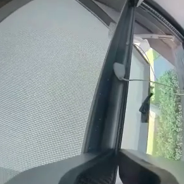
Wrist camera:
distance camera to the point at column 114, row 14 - 0.450 metres.
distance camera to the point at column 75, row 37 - 0.368 metres.
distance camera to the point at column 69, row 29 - 0.363 metres.
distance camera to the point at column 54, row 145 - 0.244 metres.
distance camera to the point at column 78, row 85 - 0.331 metres.
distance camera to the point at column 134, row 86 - 0.509 metres.
